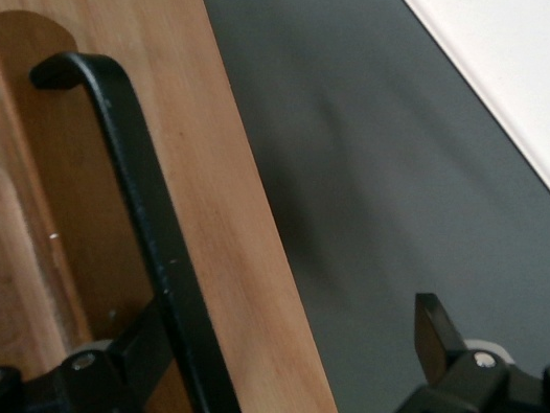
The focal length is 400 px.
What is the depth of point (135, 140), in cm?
11.4
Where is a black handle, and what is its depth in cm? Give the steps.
Pixel: (135, 214)
Edges: (66, 52), (232, 383)
Size in the image = sqrt((232 - 66)^2 + (383 - 52)^2) = 370 px
Actual size ≈ 10.8 cm
Distance = focal length * actual size / size in the image = 400 * 10.8 / 370 = 11.7 cm
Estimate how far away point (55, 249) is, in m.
0.12
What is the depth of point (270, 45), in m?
0.40
